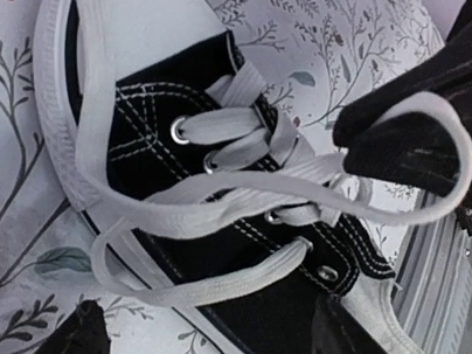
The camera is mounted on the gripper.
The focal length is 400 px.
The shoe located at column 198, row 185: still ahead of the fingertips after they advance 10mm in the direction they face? yes
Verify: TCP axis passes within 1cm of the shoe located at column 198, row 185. no
